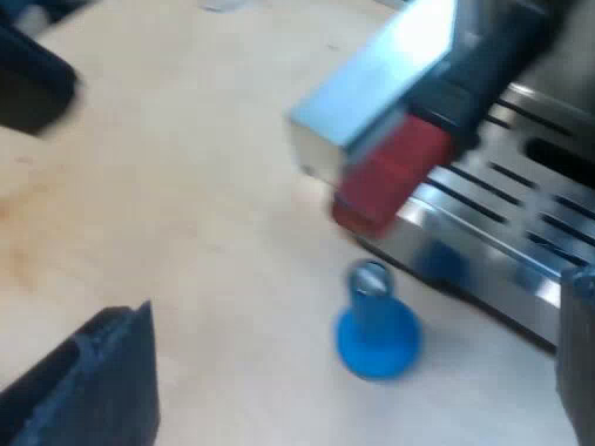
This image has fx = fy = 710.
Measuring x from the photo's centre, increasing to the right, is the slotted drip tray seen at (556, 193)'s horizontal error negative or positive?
Positive

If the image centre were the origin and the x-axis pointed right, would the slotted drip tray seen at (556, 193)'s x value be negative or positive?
Positive

